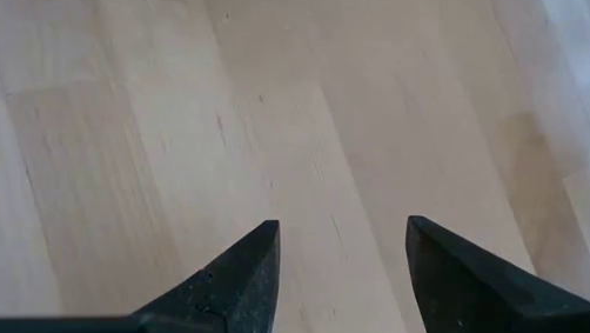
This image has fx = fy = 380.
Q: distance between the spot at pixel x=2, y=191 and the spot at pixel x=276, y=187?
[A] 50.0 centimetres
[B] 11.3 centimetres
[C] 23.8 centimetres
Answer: [B]
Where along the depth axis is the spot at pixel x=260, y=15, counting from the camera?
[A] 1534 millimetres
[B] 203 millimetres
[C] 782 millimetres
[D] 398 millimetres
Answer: [B]
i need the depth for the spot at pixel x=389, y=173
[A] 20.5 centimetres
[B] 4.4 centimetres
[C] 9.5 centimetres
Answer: [A]
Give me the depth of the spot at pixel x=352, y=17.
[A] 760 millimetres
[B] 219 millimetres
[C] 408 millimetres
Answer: [B]
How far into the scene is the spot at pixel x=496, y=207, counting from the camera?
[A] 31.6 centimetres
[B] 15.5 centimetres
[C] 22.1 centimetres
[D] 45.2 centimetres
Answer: [C]
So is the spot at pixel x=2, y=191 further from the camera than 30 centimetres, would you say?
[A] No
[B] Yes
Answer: [A]
